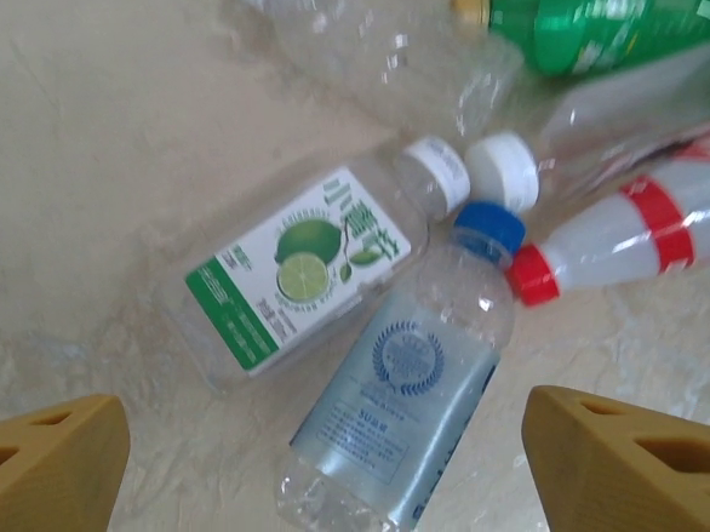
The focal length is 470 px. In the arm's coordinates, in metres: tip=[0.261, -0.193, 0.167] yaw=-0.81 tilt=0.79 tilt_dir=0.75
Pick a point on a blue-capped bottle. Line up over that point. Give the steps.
Blue-capped bottle: at (374, 444)
Spot straight below the gripper: (318, 407)
Offset right in the picture: about 0.022 m
Offset up in the picture: about -0.014 m
Picture right, in the arm's axes = (cos(yaw), sin(yaw)) = (cos(-0.81), sin(-0.81)) = (0.689, -0.724)
Picture up, in the arm's axes = (-sin(yaw), cos(yaw)) = (0.724, 0.689)
Move = offset right * picture right + offset up * picture up = 0.022 * (0.689, -0.724) + (-0.014) * (0.724, 0.689) = (0.005, -0.026) m
Goal = tip + move = (0.261, -0.193) + (0.005, -0.026) = (0.266, -0.219) m
Distance to move = sqrt(0.005^2 + (-0.026)^2) = 0.026 m
Lined up before the move (within 0.02 m)? 0.026 >= 0.02, so no
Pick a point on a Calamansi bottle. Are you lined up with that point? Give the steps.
Calamansi bottle: at (331, 241)
Spot straight below the gripper: (318, 407)
Offset right in the picture: about 0.006 m
Offset up in the picture: about 0.072 m
Picture right, in the arm's axes = (cos(yaw), sin(yaw)) = (cos(-0.81), sin(-0.81)) = (0.689, -0.724)
Picture up, in the arm's axes = (-sin(yaw), cos(yaw)) = (0.724, 0.689)
Move = offset right * picture right + offset up * picture up = 0.006 * (0.689, -0.724) + 0.072 * (0.724, 0.689) = (0.056, 0.045) m
Goal = tip + move = (0.261, -0.193) + (0.056, 0.045) = (0.317, -0.148) m
Distance to move = sqrt(0.056^2 + 0.045^2) = 0.072 m
Lined up (within 0.02 m)? 0.072 >= 0.02, so no
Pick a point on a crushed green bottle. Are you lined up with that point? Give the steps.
Crushed green bottle: at (587, 13)
Spot straight below the gripper: (318, 407)
Offset right in the picture: about 0.137 m
Offset up in the picture: about 0.190 m
Picture right, in the arm's axes = (cos(yaw), sin(yaw)) = (cos(-0.81), sin(-0.81)) = (0.689, -0.724)
Picture up, in the arm's axes = (-sin(yaw), cos(yaw)) = (0.724, 0.689)
Move = offset right * picture right + offset up * picture up = 0.137 * (0.689, -0.724) + 0.190 * (0.724, 0.689) = (0.232, 0.032) m
Goal = tip + move = (0.261, -0.193) + (0.232, 0.032) = (0.493, -0.161) m
Distance to move = sqrt(0.232^2 + 0.032^2) = 0.234 m
Lined up (within 0.02 m)? 0.234 >= 0.02, so no
